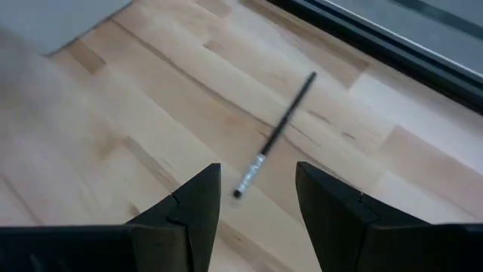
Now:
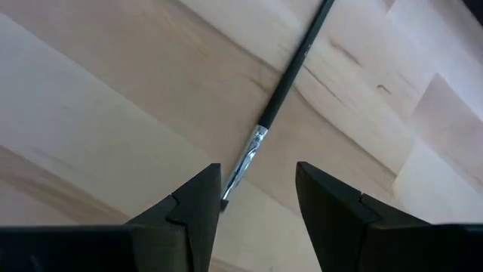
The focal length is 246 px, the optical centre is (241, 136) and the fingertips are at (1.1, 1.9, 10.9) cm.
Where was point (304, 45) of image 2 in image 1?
[290, 112]
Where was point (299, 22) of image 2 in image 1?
[286, 101]
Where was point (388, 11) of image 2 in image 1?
[349, 92]
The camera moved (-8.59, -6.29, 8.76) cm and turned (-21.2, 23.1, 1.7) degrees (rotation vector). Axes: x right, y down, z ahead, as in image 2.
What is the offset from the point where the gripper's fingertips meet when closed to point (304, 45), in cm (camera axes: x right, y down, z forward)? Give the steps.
Same point in image 1: (290, 112)
Lens distortion: small
Without the rotation = (290, 112) rotated by (21.2, -23.1, -1.7) degrees = (186, 10)
Disparity in x = 186 − 304 = -118 px
Pixels from centre = 186 − 241 = -55 px
Depth = (focal length × move right − pixels from centre × move ahead) / disparity = (246 × (-8.59) − (-55) × 8.76) / (-118) = (-2113.14 − (-481.8)) / (-118) = -1631.34 / (-118) = 13.8 cm
Right of the camera = (x − centre x) × depth / focal length = (304 − 241) × 13.8 / 246 = 3.5 cm
Down from the camera = (y − centre y) × depth / focal length = (45 − 136) × 13.8 / 246 = -5.1 cm
Offset = (right, down, depth) − fingertips = (3.5, -5.1, 13.8) − (1.1, 1.9, 10.9) = (2.4, -7.0, 2.9) cm
Between the fingers? no
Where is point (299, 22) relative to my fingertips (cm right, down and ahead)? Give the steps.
Same point in image 1: (286, 101)
Lens distortion: small
Without the rotation = (286, 101) rotated by (21.2, -23.1, -1.7) degrees = (181, -4)
Disparity in x = 181 − 299 = -118 px
Pixels from centre = 181 − 241 = -60 px
Depth = (focal length × move right − pixels from centre × move ahead) / disparity = (246 × (-8.59) − (-60) × 8.76) / (-118) = (-2113.14 − (-525.6)) / (-118) = -1587.54 / (-118) = 13.5 cm
Right of the camera = (x − centre x) × depth / focal length = (299 − 241) × 13.5 / 246 = 3.2 cm
Down from the camera = (y − centre y) × depth / focal length = (22 − 136) × 13.5 / 246 = -6.3 cm
Offset = (right, down, depth) − fingertips = (3.2, -6.3, 13.5) − (1.1, 1.9, 10.9) = (2.1, -8.2, 2.6) cm
Between the fingers? no
